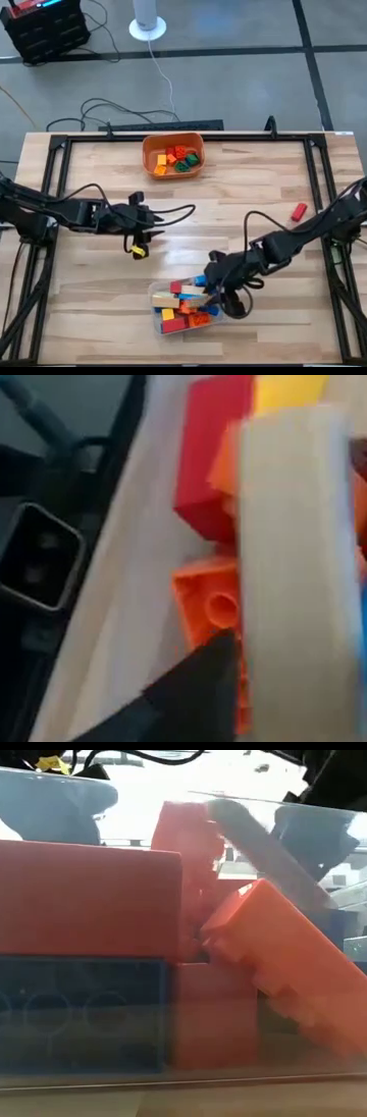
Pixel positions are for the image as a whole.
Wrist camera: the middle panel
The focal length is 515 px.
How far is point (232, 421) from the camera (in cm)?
18.8
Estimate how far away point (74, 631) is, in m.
0.27
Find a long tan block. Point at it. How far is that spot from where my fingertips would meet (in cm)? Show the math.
Where the fingertips would meet: pixel (309, 655), depth ≈ 10.9 cm
Long tan block: pixel (292, 580), depth ≈ 11.0 cm
Forward = object depth − fingertip depth = 11.0 − 10.9 = 0.1 cm
Right of the fingertips ≈ -0.4 cm
Down from the fingertips ≈ -1.6 cm
Straight-line distance = √(forward² + right² + down²) = √(0.1² + (-0.4)² + (-1.6)²) = 1.7 cm
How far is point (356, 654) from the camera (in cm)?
10.6
